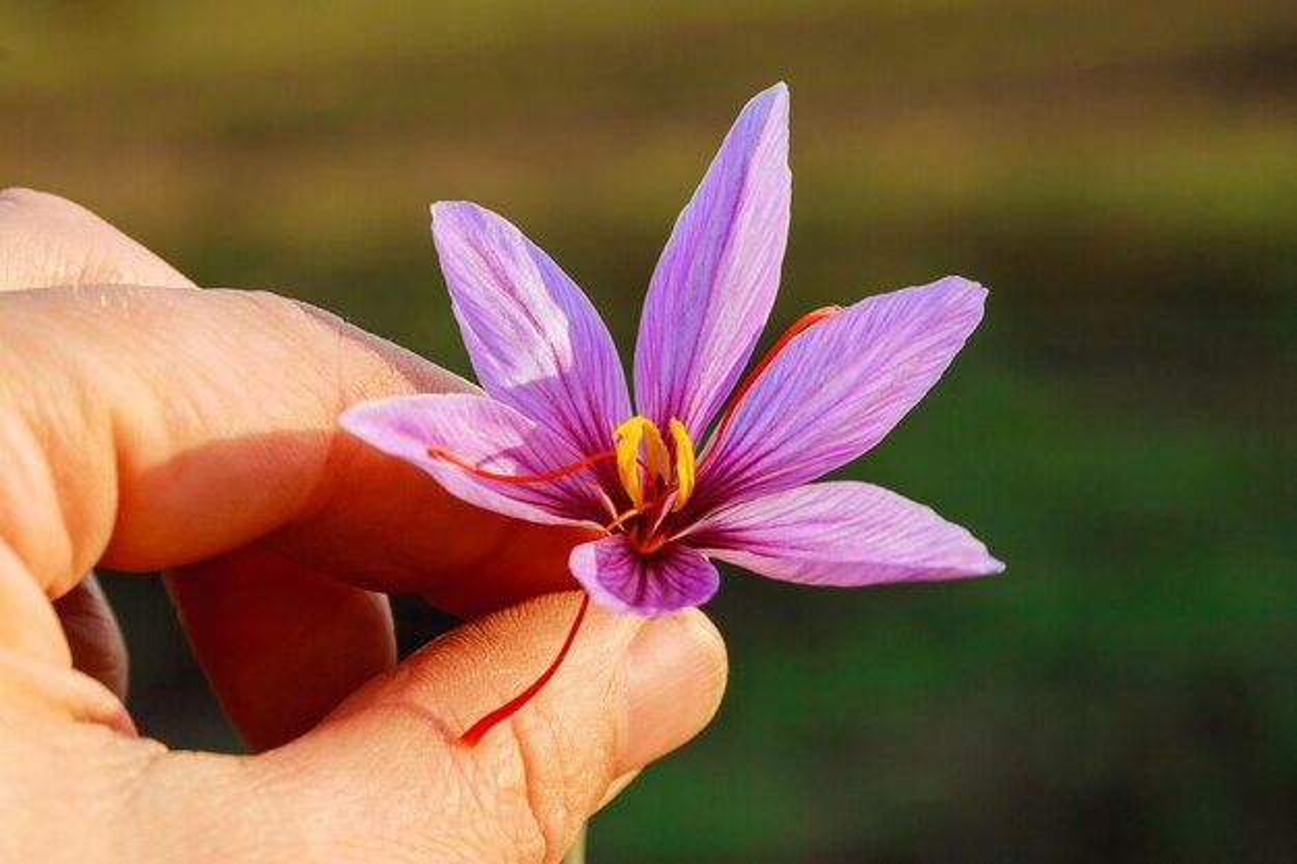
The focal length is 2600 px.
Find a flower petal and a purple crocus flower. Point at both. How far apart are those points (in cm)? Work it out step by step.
Flower petal: pixel (717, 272), depth ≈ 26.1 cm
Purple crocus flower: pixel (684, 384), depth ≈ 26.5 cm
Offset in the image plane ≈ 1.2 cm
Depth offset = 26.5 - 26.1 = 0.4 cm
Total distance = √(offset in the image plane² + depth offset²) = √(1.2² + 0.4²) = 1.3 cm
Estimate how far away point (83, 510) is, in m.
0.274
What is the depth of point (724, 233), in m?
0.259
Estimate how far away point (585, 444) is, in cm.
26.4
